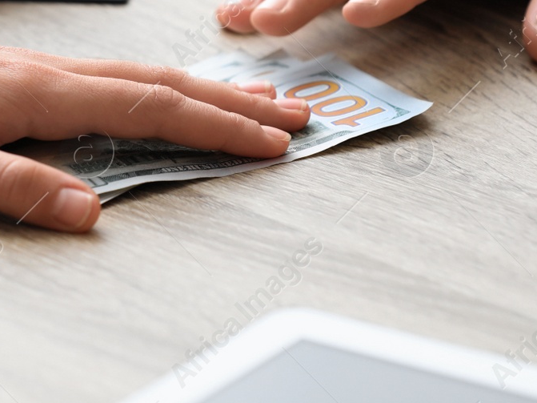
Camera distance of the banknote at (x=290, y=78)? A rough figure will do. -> ~56 cm
